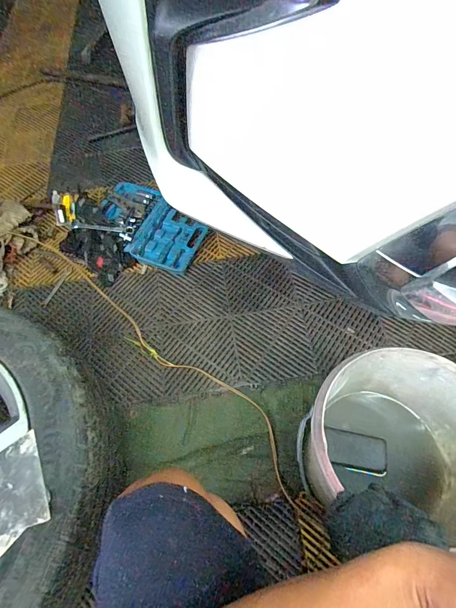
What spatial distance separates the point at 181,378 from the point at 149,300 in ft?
0.854

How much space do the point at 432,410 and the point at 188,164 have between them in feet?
2.141

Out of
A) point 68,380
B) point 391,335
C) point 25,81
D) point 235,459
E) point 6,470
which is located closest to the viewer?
point 6,470

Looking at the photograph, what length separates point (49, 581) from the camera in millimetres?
507

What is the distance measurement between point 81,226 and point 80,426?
2.299 ft

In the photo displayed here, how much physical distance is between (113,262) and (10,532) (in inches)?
27.43

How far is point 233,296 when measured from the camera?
0.994 meters

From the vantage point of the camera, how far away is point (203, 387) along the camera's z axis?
2.858 feet

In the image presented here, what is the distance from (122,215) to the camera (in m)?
1.088

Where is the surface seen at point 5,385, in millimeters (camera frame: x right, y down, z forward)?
(-423, 156, 641)

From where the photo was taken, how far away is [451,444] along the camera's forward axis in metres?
0.645

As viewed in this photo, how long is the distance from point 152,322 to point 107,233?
0.324 m

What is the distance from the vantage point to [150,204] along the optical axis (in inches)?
44.08

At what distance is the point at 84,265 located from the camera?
1.049 metres

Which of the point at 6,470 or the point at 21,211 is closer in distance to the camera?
the point at 6,470

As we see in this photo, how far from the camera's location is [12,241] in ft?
3.441

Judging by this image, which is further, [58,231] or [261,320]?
[58,231]

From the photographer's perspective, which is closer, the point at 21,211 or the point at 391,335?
the point at 391,335

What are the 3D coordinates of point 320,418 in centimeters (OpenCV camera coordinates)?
(14.6, 18.2, 53.4)

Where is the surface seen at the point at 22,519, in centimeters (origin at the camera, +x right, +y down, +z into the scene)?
(-31.9, 33.5, 52.4)

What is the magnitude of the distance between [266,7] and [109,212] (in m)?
0.903

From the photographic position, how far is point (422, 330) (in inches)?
35.91

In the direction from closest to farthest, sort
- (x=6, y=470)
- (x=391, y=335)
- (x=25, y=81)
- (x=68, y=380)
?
(x=6, y=470) → (x=68, y=380) → (x=391, y=335) → (x=25, y=81)
